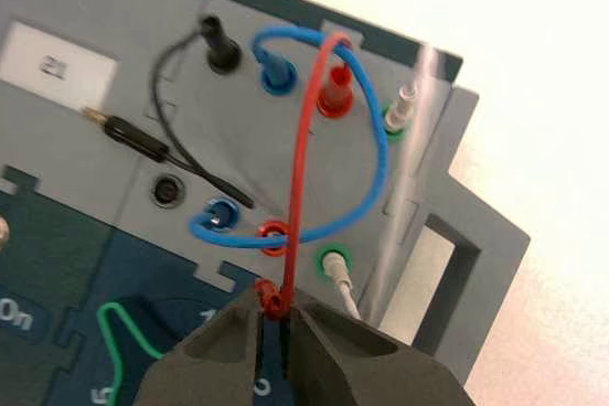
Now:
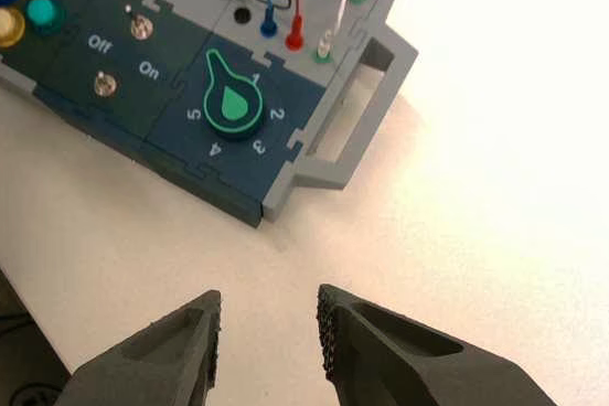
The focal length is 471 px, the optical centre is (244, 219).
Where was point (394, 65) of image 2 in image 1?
[485, 266]
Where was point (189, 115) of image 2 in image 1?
[95, 397]
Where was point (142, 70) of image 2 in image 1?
[2, 314]
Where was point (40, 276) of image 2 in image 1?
out of view
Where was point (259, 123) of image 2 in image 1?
out of view
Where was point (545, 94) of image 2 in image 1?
out of view
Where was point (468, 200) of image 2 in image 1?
[597, 394]
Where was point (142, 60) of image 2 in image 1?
out of view
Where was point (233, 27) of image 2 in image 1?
[154, 214]
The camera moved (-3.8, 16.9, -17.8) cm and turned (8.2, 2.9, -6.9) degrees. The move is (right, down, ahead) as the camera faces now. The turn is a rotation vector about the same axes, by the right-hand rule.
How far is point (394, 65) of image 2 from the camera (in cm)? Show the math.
Match in image 1: (485, 266)
Lens distortion: small
Without the rotation = (485, 266) rotated by (-8.2, -2.9, 6.9) degrees = (451, 361)
Shift in y = 361 - 65 = 296 px
Pixels from centre = 361 - 219 = 142 px
Depth = (focal length * move down - pixels from centre * move ahead) / shift = (471 * 16.9 - 142 * (-17.8)) / 296 = (7959.9 - (-2527.6)) / 296 = 10487.5 / 296 = 35.4 cm
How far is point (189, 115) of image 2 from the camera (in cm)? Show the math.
Match in image 1: (95, 397)
Lens distortion: small
Without the rotation = (95, 397) rotated by (-8.2, -2.9, 6.9) degrees = (31, 460)
Shift in y = 460 - 115 = 345 px
Pixels from centre = 460 - 219 = 241 px
Depth = (focal length * move down - pixels from centre * move ahead) / shift = (471 * 16.9 - 241 * (-17.8)) / 345 = (7959.9 - (-4289.8)) / 345 = 12249.7 / 345 = 35.5 cm
